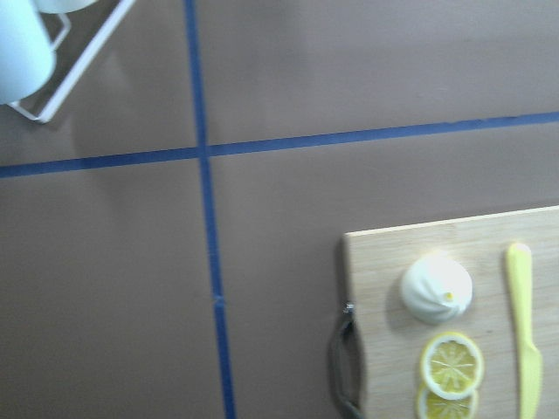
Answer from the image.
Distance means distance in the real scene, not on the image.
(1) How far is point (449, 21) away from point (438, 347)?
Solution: 0.308m.
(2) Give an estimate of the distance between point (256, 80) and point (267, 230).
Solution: 0.137m.
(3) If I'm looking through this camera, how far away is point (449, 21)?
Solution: 0.388m.
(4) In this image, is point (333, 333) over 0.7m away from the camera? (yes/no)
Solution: No.
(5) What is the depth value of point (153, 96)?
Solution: 0.363m.
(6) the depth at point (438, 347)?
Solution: 0.369m.
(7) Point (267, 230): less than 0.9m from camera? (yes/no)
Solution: Yes.
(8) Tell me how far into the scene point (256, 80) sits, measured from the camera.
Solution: 0.371m.
